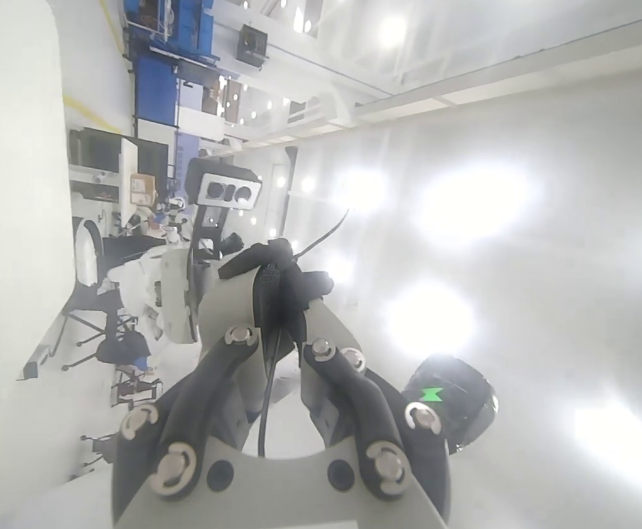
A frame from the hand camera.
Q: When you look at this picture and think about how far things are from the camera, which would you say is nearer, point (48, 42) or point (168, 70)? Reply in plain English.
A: Point (48, 42) is the nearer one.
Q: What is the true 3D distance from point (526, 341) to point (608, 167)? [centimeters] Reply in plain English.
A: Around 214 centimetres.
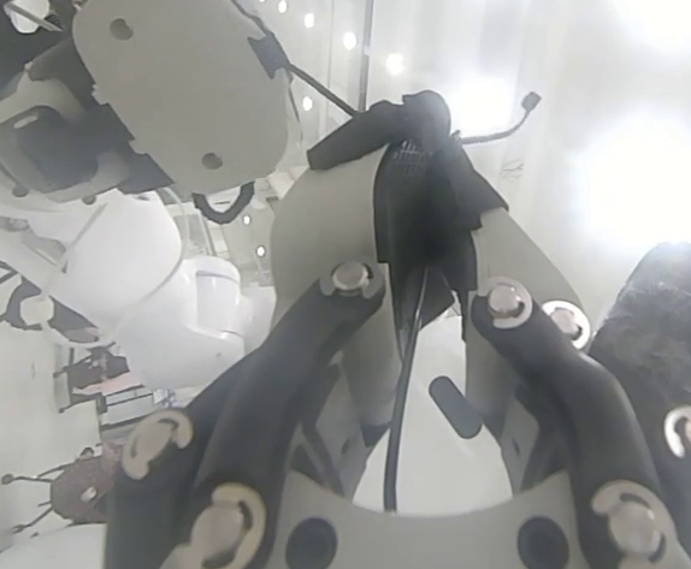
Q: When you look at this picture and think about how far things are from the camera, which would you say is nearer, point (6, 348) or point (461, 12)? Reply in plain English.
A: Point (6, 348) is the nearer one.
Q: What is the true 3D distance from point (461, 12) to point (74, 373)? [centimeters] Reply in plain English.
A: Around 504 centimetres.
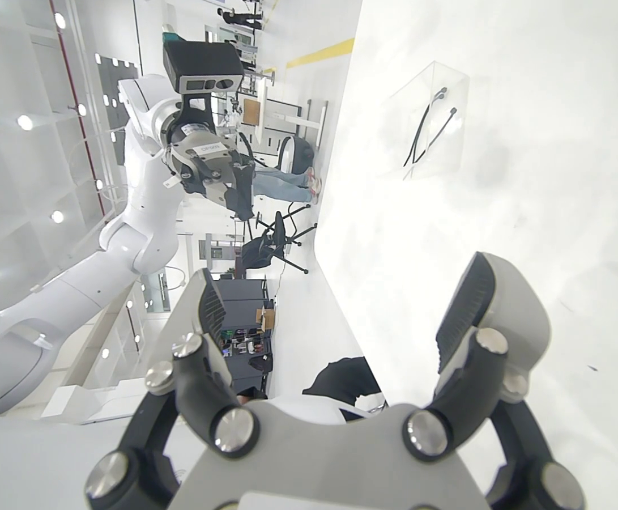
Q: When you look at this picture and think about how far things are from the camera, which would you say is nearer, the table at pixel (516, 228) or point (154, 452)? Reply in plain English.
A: Point (154, 452) is the nearer one.
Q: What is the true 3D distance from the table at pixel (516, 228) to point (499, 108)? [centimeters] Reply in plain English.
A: Around 10 centimetres.
